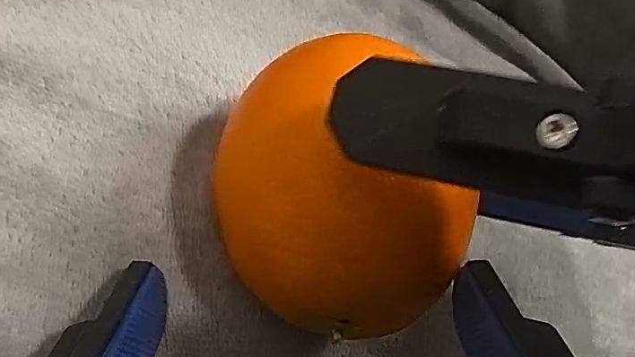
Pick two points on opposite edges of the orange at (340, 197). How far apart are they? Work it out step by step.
Actual size ≈ 6.9 cm
Edge pixels: (283, 53), (395, 332)
Apparent size = √((395 - 283)² + (332 - 53)²) = 301 px
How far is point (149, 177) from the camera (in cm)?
14.1
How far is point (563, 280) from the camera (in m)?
0.21
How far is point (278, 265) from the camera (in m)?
0.11
